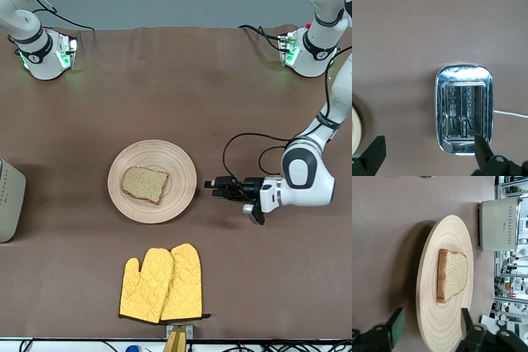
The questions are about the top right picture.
How far forward of the tool tip is the toaster at x=464, y=107, along the tool axis, in millimetres? No need to be exact. Don't use digits. Answer: two hundred thirty millimetres
Should you shift left or right to be lined up with the toaster at x=464, y=107? Answer: right
